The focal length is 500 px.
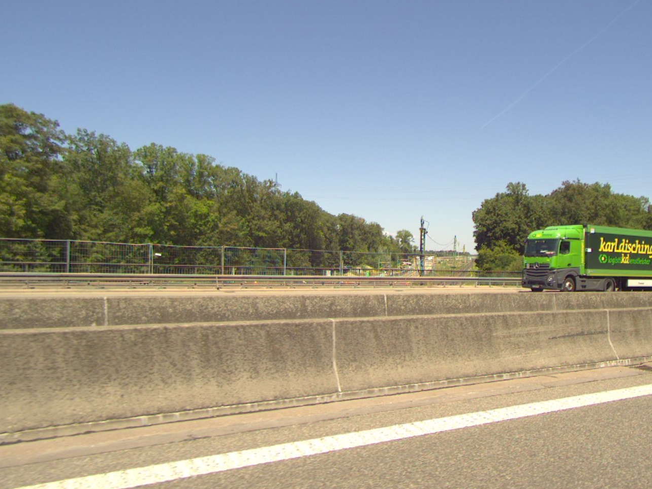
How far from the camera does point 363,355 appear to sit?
570 cm

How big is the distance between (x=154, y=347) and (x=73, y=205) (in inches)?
3301

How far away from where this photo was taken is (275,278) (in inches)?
1085

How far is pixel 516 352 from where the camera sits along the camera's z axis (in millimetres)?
6824

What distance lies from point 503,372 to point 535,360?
701 mm

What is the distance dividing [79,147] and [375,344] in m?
85.7

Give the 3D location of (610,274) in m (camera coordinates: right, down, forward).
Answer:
(17.68, 1.77, 30.34)

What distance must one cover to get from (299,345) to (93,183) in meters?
84.4

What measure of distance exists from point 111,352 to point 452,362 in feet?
13.0

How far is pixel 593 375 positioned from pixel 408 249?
34680 mm

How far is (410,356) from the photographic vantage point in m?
6.05

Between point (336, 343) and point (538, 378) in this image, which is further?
point (538, 378)

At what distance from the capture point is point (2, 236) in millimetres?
55689

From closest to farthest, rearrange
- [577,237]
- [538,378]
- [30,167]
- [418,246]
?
[538,378], [577,237], [418,246], [30,167]

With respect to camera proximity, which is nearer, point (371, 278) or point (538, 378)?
point (538, 378)

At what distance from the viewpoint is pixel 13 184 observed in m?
58.1

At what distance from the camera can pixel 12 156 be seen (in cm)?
6423

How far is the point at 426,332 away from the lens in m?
6.27

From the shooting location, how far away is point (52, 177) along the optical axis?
68.4m

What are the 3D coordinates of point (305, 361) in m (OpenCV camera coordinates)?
(-0.23, 1.23, 5.47)

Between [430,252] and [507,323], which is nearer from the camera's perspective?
[507,323]

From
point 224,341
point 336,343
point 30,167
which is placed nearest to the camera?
point 224,341

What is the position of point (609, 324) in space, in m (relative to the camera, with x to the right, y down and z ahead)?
(4.66, 1.25, 7.99)
